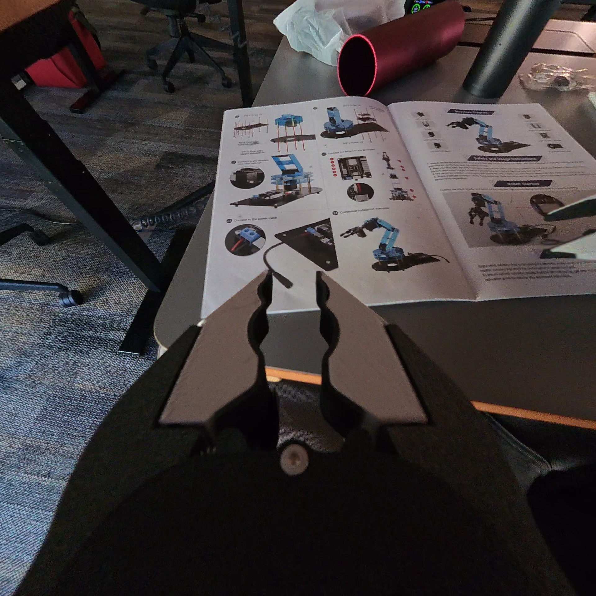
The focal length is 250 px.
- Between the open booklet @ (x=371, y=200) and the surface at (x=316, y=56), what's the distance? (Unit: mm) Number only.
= 316
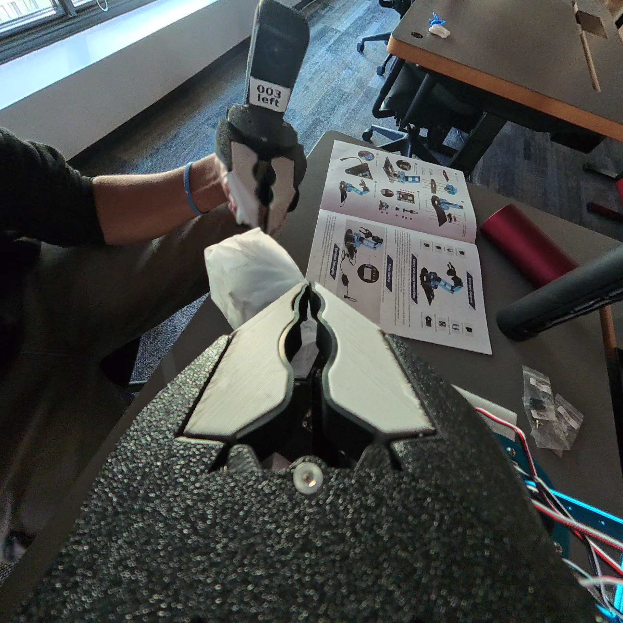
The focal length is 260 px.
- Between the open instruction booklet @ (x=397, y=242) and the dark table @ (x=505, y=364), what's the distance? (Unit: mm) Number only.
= 243
